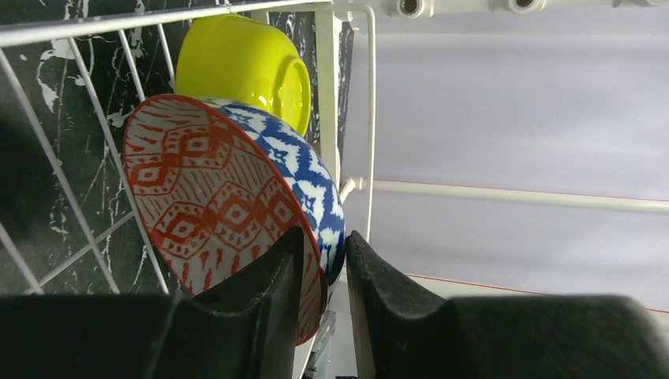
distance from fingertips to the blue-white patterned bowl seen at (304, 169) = 41 millimeters
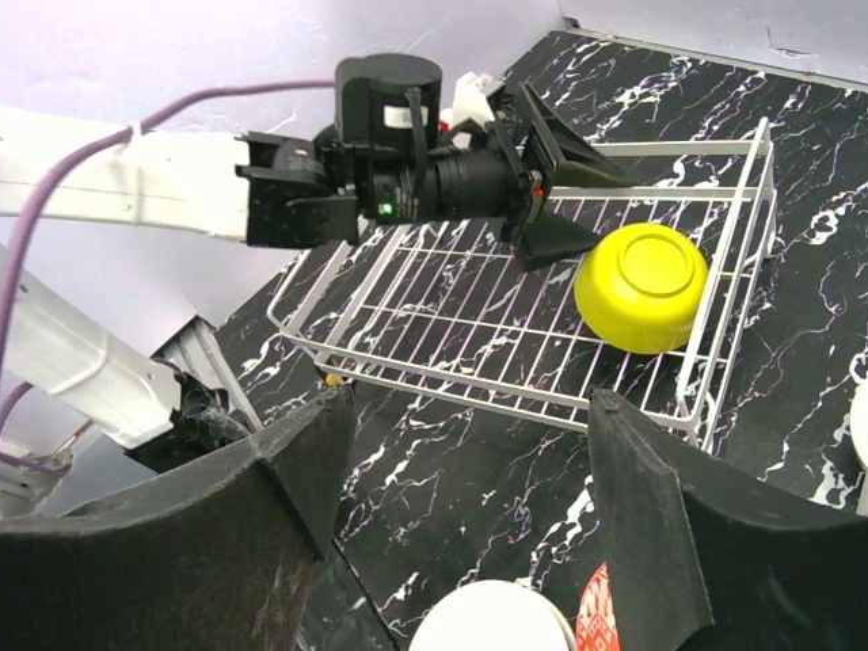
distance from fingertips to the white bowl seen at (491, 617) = 281 millimeters
